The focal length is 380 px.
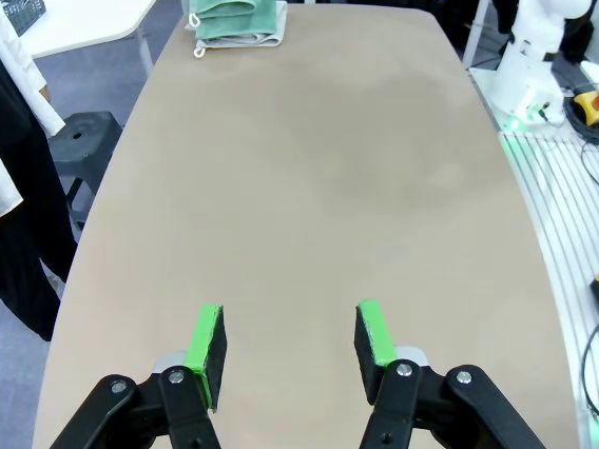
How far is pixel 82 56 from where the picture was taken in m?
2.377

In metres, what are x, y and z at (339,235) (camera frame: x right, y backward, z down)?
(0.046, -0.446, 0.013)

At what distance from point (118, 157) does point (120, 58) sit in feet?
7.546

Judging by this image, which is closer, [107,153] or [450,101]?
[450,101]

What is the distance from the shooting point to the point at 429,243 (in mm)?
438

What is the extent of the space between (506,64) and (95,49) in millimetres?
2820

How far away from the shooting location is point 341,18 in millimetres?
756

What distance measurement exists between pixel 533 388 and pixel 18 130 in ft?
3.051

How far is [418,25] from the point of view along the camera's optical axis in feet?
2.453

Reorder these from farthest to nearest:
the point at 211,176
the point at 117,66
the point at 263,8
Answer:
the point at 117,66, the point at 263,8, the point at 211,176

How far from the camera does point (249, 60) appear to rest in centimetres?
65.8

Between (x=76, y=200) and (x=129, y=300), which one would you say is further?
(x=76, y=200)

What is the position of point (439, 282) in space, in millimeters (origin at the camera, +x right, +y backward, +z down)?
(158, -409, 66)

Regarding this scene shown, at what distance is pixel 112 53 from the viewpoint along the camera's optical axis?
2361mm

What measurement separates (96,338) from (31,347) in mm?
1238

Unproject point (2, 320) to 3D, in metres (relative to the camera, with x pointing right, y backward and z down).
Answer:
(-1.272, -1.253, 0.421)

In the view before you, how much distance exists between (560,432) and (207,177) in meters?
0.536

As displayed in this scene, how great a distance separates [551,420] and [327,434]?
0.807 feet

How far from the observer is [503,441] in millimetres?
73

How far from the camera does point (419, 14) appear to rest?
0.783m

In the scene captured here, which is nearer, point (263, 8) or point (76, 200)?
point (263, 8)

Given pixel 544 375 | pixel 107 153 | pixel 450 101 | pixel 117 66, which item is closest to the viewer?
pixel 544 375

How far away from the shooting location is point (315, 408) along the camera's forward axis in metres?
0.336
